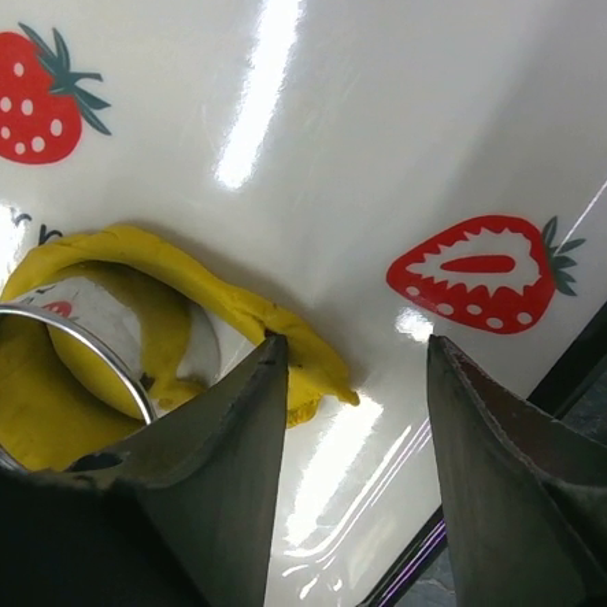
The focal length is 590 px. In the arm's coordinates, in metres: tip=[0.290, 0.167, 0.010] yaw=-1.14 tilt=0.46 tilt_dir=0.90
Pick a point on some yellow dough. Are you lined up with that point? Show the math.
Yellow dough: pixel (50, 422)
Going straight down, the gripper lands at: (365, 334)
Error right in the image ≈ -0.090 m
Error up in the image ≈ -0.030 m
Image right, in the arm's axes = (cos(yaw), sin(yaw)) = (cos(-1.14), sin(-1.14)) = (0.418, -0.909)
Image up, in the arm's axes = (-sin(yaw), cos(yaw)) = (0.909, 0.418)
Move = error right × image right + error up × image up = -0.090 × (0.418, -0.909) + (-0.030) × (0.909, 0.418) = (-0.065, 0.069) m
Target = tip + move = (0.290, 0.167) + (-0.065, 0.069) = (0.225, 0.236) m
Length of the move = √((-0.065)² + 0.069²) = 0.095 m
Lined up (within 0.02 m)? 0.095 ≥ 0.02, so no
